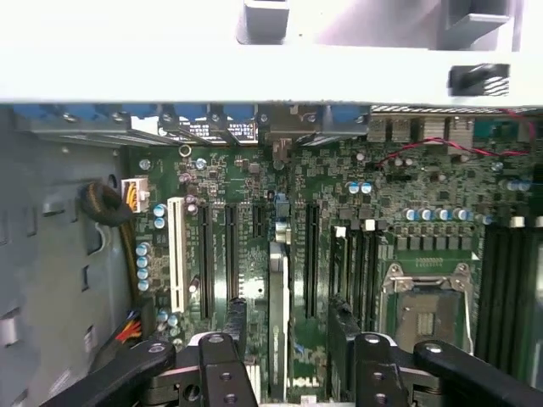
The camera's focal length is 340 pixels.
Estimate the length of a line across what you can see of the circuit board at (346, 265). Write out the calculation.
True span: about 26.9 cm
Endpoints: (146, 280), (483, 256)
Apparent span = sqrt((483 - 146)^2 + (280 - 256)^2) = 338 px
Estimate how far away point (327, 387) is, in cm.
27.6
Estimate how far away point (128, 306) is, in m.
0.259
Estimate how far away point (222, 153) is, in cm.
25.0
